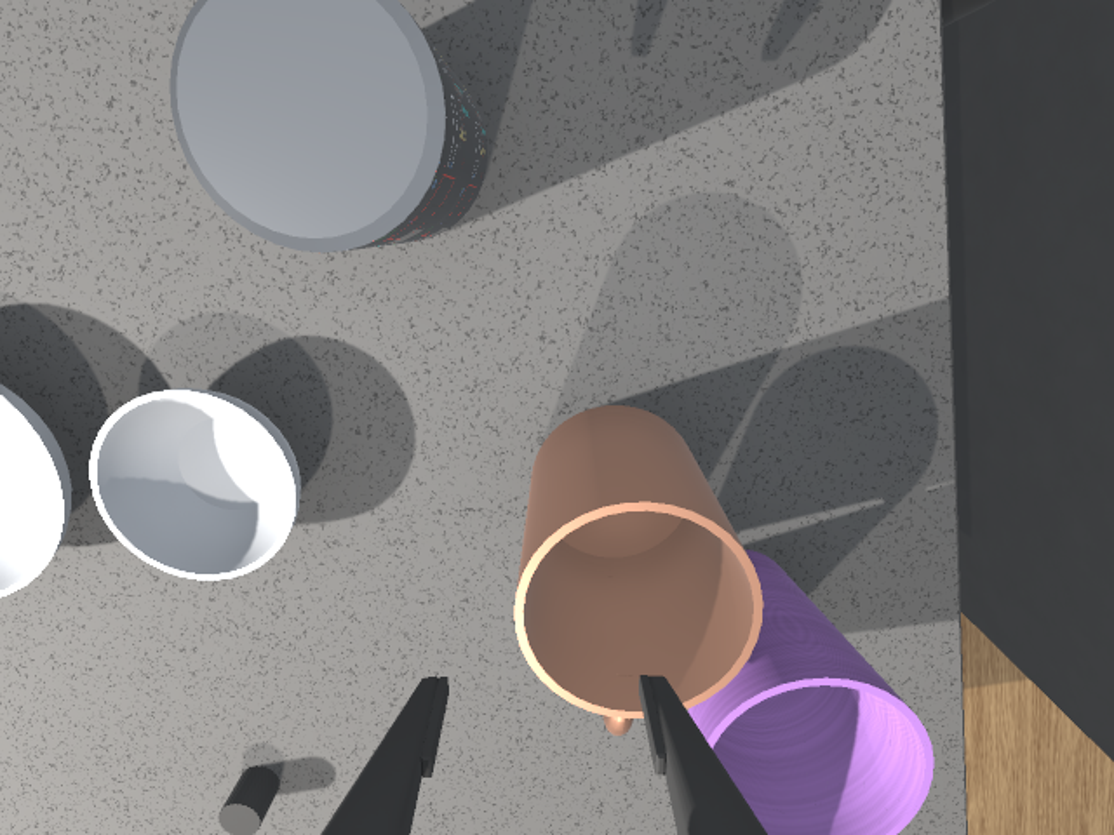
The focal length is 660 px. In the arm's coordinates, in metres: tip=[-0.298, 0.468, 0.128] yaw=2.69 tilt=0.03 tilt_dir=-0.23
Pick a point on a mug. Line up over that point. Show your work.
Mug: pixel (630, 567)
Spot straight below the gripper: (550, 537)
Offset right in the image: about 0.037 m
Offset up in the image: about -0.064 m
Image right, in the arm's axes = (cos(yaw), sin(yaw)) = (cos(2.69), sin(2.69)) = (-0.900, 0.436)
Image up, in the arm's axes = (-sin(yaw), cos(yaw)) = (-0.436, -0.900)
Move = offset right * image right + offset up * image up = 0.037 * (-0.900, 0.436) + (-0.064) * (-0.436, -0.900) = (-0.005, 0.074) m
New position = tip + move = (-0.298, 0.468) + (-0.005, 0.074) = (-0.303, 0.542) m
Length of the move = sqrt((-0.005)^2 + 0.074^2) = 0.074 m
Lined up to begin with (within 0.02 m)? 0.074 >= 0.02, so no
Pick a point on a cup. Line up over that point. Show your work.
Cup: pixel (818, 731)
Spot straight below the gripper: (550, 537)
Offset right in the image: about 0.114 m
Offset up in the image: about -0.115 m
Image right, in the arm's axes = (cos(yaw), sin(yaw)) = (cos(2.69), sin(2.69)) = (-0.900, 0.436)
Image up, in the arm's axes = (-sin(yaw), cos(yaw)) = (-0.436, -0.900)
Move = offset right * image right + offset up * image up = 0.114 * (-0.900, 0.436) + (-0.115) * (-0.436, -0.900) = (-0.052, 0.153) m
New position = tip + move = (-0.298, 0.468) + (-0.052, 0.153) = (-0.350, 0.621) m
Length of the move = sqrt((-0.052)^2 + 0.153^2) = 0.162 m
Lined up to begin with (within 0.02 m)? 0.162 >= 0.02, so no
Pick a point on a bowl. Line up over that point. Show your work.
Bowl: pixel (195, 482)
Spot straight below the gripper: (550, 537)
Offset right in the image: about -0.173 m
Offset up in the image: about -0.027 m, after correcting for the viewing angle (in raw pixels, the point is above the landing spot)
Image right, in the arm's axes = (cos(yaw), sin(yaw)) = (cos(2.69), sin(2.69)) = (-0.900, 0.436)
Image up, in the arm's axes = (-sin(yaw), cos(yaw)) = (-0.436, -0.900)
Move = offset right * image right + offset up * image up = -0.173 * (-0.900, 0.436) + (-0.027) * (-0.436, -0.900) = (0.167, -0.051) m
New position = tip + move = (-0.298, 0.468) + (0.167, -0.051) = (-0.131, 0.417) m
Length of the move = sqrt(0.167^2 + (-0.051)^2) = 0.175 m
Lined up to begin with (within 0.02 m)? 0.175 >= 0.02, so no
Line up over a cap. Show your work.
Cap: pixel (249, 801)
Spot straight below the gripper: (550, 537)
Offset right in the image: about -0.162 m
Offset up in the image: about -0.203 m
Image right, in the arm's axes = (cos(yaw), sin(yaw)) = (cos(2.69), sin(2.69)) = (-0.900, 0.436)
Image up, in the arm's axes = (-sin(yaw), cos(yaw)) = (-0.436, -0.900)
Move = offset right * image right + offset up * image up = -0.162 * (-0.900, 0.436) + (-0.203) * (-0.436, -0.900) = (0.234, 0.112) m
New position = tip + move = (-0.298, 0.468) + (0.234, 0.112) = (-0.064, 0.580) m
Length of the move = sqrt(0.234^2 + 0.112^2) = 0.259 m
Lined up to begin with (within 0.02 m)? 0.259 >= 0.02, so no
